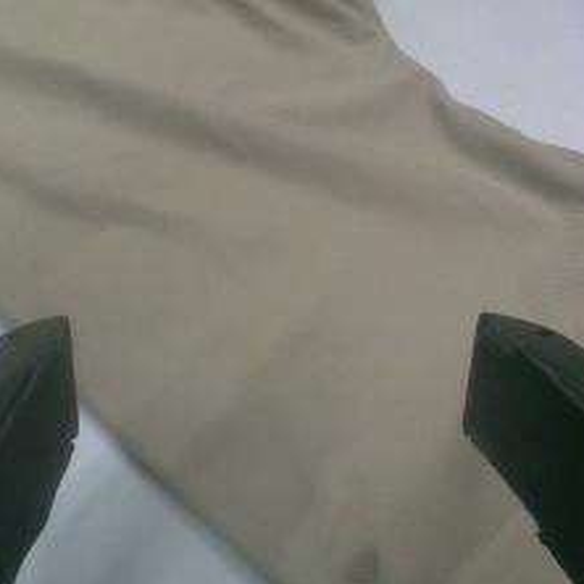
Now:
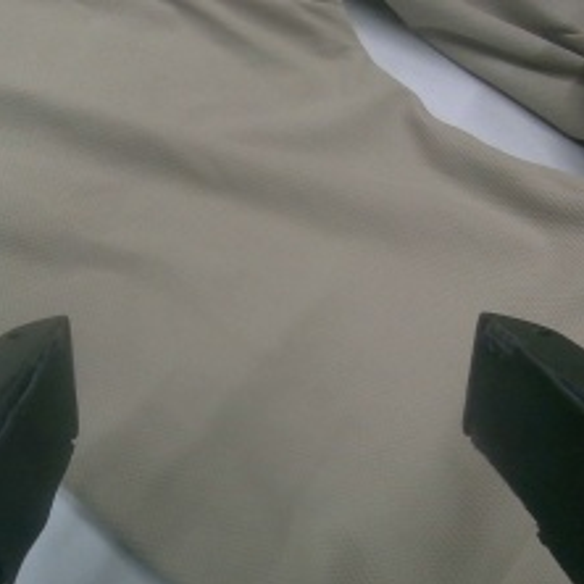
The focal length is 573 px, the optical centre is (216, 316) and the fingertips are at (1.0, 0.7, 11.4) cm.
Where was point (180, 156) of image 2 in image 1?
[210, 128]
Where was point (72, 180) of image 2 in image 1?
[108, 145]
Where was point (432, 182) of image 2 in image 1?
[450, 160]
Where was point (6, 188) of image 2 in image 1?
[46, 149]
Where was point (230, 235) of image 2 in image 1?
[255, 202]
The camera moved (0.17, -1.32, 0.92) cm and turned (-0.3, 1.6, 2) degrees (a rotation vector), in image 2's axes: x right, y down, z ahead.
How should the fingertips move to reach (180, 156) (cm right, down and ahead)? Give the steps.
Match in image 1: (210, 128)
Lens distortion: small
With the camera's turn undone = (210, 128) rotated by (0.3, -1.6, -2) degrees = (187, 125)
Disparity in y = 125 - 156 = -31 px
Pixels from centre = 125 - 316 = -191 px
Depth = (focal length * move down - pixels from centre * move ahead) / disparity = (573 * (-1.32) - (-191) * 0.92) / (-31) = (-756.36 - (-175.72)) / (-31) = -580.64 / (-31) = 18.7 cm
Right of the camera = (x - centre x) * depth / focal length = (180 - 216) * 18.7 / 573 = -1.2 cm
Down from the camera = (y - centre y) * depth / focal length = (156 - 316) * 18.7 / 573 = -5.2 cm
Offset = (right, down, depth) - fingertips = (-1.2, -5.2, 18.7) - (1.0, 0.7, 11.4) = (-2.2, -5.9, 7.3) cm
Would the fingertips close on that exact spot? no
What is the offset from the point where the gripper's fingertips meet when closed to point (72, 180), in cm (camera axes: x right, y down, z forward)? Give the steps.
Match in image 1: (108, 145)
Lens distortion: small
With the camera's turn undone = (108, 145) rotated by (0.3, -1.6, -2) degrees = (85, 145)
Disparity in y = 145 - 180 = -35 px
Pixels from centre = 145 - 316 = -171 px
Depth = (focal length * move down - pixels from centre * move ahead) / disparity = (573 * (-1.32) - (-171) * 0.92) / (-35) = (-756.36 - (-157.32)) / (-35) = -599.04 / (-35) = 17.1 cm
Right of the camera = (x - centre x) * depth / focal length = (72 - 216) * 17.1 / 573 = -4.3 cm
Down from the camera = (y - centre y) * depth / focal length = (180 - 316) * 17.1 / 573 = -4.1 cm
Offset = (right, down, depth) - fingertips = (-4.3, -4.1, 17.1) - (1.0, 0.7, 11.4) = (-5.3, -4.8, 5.7) cm
Would the fingertips close on that exact spot? no
